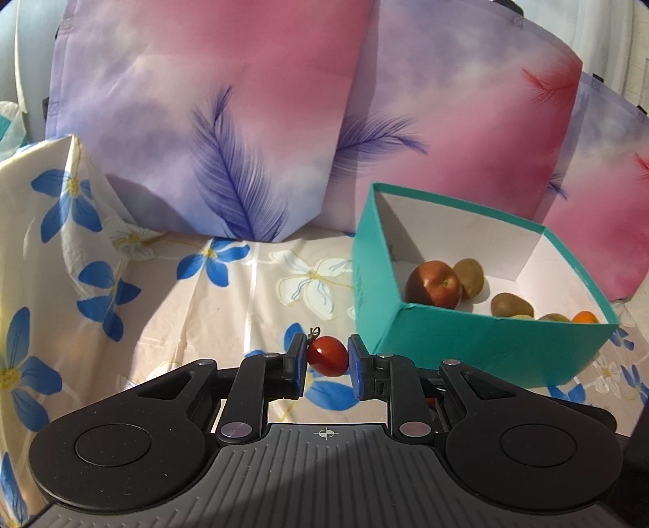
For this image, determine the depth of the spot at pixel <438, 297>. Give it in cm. 30.1 cm
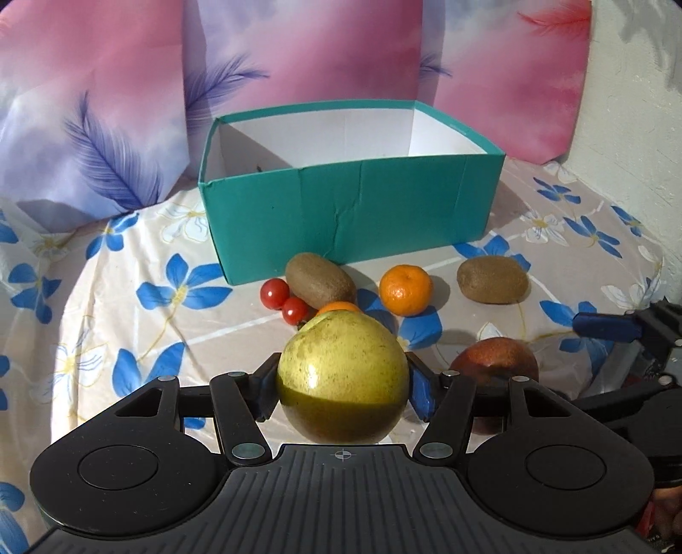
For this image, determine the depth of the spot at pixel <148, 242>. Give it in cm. 33.6 cm
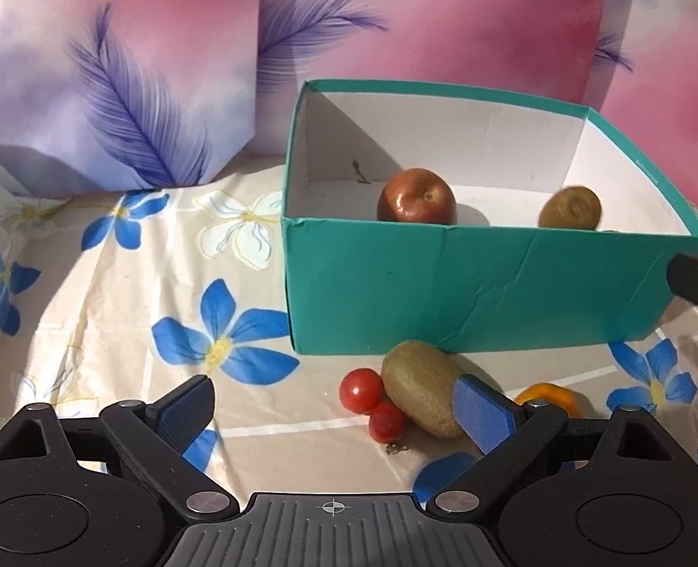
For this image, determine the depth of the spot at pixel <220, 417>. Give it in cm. 23.6 cm
